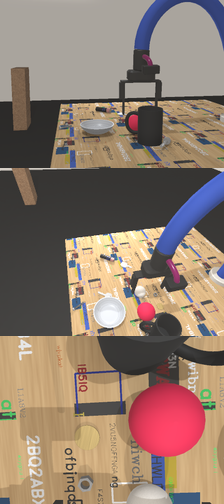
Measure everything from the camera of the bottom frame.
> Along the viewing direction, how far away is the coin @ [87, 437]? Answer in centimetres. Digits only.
17.7
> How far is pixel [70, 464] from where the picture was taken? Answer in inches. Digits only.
7.2
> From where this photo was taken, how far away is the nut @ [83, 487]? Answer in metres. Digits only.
0.180
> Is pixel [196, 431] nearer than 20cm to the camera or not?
yes
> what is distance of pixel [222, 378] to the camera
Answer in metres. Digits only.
0.171
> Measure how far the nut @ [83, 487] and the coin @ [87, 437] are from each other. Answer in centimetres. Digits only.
4.9
